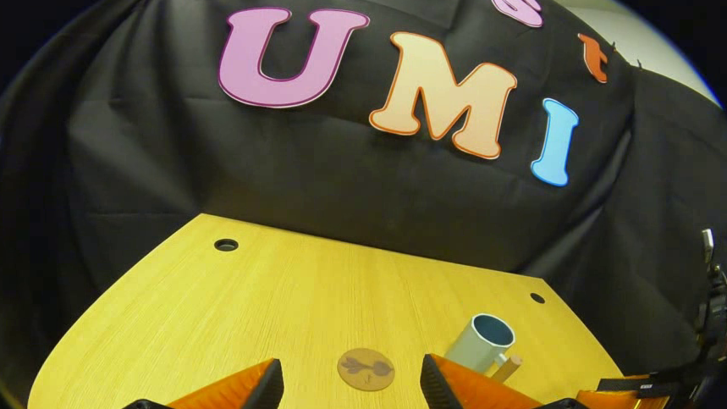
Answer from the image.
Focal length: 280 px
Query: What distance is there between the spot at pixel (328, 360) and the spot at pixel (136, 182), in m?
Result: 0.651
Query: The spot at pixel (337, 271) is it farther from camera than the spot at pixel (328, 360)? Yes or no?
Result: yes
Query: Guess how far the spot at pixel (292, 112) is from the lens. (in m)
Result: 0.543
